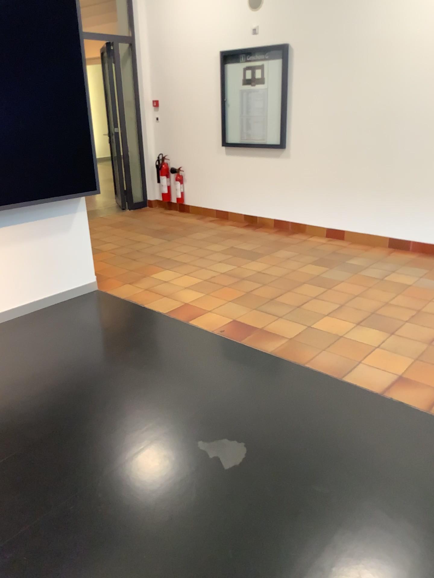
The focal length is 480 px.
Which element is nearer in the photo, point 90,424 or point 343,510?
point 343,510

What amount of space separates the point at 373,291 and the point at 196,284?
4.95ft

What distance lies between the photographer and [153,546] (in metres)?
1.74

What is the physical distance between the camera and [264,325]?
345cm

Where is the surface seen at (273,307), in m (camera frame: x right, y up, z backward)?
(0.45, -0.19, -3.75)

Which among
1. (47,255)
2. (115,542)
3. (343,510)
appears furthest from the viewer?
(47,255)

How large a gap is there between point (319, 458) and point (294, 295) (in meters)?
1.95

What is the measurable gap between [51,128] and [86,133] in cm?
31

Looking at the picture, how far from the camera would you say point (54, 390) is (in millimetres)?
2697

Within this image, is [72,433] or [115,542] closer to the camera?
[115,542]

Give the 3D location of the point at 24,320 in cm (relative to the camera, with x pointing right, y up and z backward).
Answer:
(-144, -29, -360)

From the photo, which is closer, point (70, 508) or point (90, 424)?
point (70, 508)

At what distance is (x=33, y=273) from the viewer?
3.72 meters

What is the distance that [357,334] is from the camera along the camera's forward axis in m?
3.28

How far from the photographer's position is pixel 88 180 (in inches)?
145

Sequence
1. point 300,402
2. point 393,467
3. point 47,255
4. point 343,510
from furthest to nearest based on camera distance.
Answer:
point 47,255 > point 300,402 > point 393,467 > point 343,510

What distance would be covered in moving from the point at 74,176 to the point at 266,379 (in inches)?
81.7

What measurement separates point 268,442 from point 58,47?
287 cm

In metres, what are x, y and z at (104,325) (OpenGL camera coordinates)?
(-0.82, -0.31, -3.49)

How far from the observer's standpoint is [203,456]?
2.18 metres

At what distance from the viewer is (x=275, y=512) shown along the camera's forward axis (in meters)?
1.86

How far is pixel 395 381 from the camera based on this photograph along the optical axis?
2703 mm

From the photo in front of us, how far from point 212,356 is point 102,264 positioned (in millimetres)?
2109
